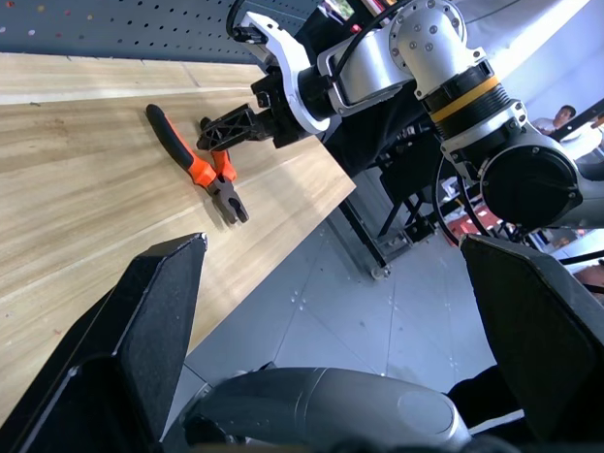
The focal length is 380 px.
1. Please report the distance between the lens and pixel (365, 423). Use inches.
About 14.8 inches from the camera.
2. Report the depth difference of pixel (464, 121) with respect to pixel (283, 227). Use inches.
About -6.2 inches.
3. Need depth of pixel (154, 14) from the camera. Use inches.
I'd estimate 16.1 inches.
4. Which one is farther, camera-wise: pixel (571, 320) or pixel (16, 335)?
That's pixel (16, 335).
